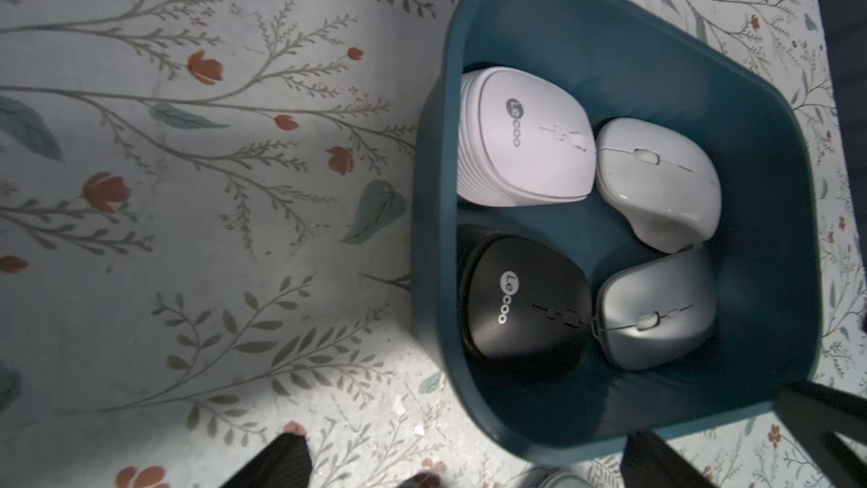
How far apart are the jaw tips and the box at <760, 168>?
245 millimetres
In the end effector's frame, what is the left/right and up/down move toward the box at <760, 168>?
189 millimetres to the right, then 34 millimetres up
